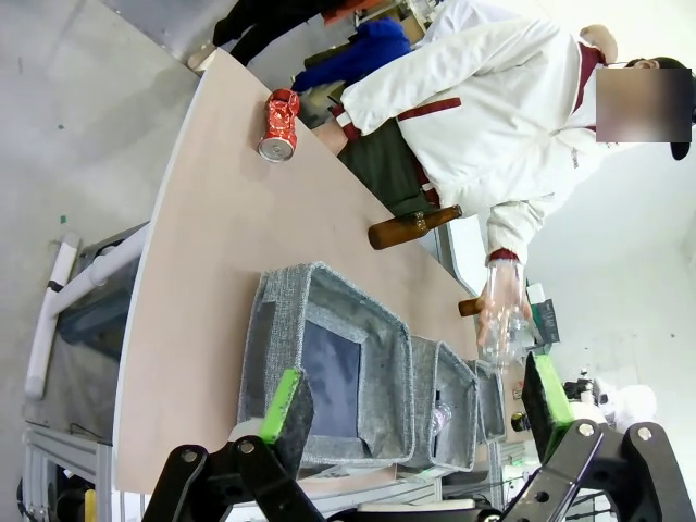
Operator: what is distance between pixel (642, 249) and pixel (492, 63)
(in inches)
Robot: Roughly 127.6in.
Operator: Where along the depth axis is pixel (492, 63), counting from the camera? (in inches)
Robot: It's roughly 28.5in from the lens.
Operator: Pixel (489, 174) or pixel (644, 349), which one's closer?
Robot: Going with pixel (489, 174).
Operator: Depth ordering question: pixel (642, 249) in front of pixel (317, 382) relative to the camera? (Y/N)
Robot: N
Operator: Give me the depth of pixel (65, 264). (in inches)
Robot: Close to 37.5in.
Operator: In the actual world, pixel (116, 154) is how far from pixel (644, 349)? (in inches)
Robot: The distance is about 155.9in.
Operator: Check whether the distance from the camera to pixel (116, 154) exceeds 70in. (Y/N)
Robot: N
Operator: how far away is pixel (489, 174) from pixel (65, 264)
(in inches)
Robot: The distance is about 46.9in.
